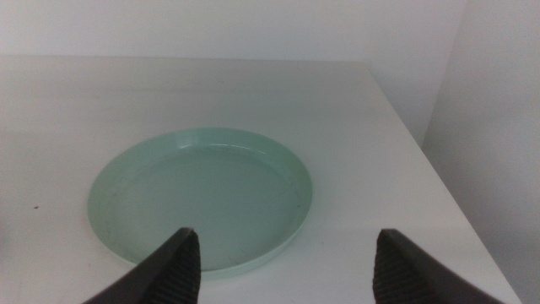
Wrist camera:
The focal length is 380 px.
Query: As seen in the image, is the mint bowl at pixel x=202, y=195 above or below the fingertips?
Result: above
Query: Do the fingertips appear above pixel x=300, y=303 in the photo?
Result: yes
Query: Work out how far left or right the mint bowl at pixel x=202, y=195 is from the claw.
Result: 0.066 metres left
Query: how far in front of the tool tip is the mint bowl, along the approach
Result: 0.207 metres
